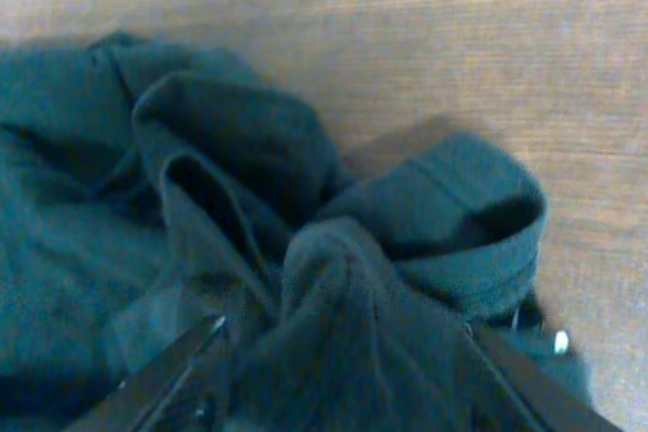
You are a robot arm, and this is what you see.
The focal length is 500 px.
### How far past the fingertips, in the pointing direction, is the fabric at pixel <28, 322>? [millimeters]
Around 106 mm to go.

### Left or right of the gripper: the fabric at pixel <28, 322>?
From what I can see, left.

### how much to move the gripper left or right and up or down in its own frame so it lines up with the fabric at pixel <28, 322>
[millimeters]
It's 148 mm to the left and 94 mm down.

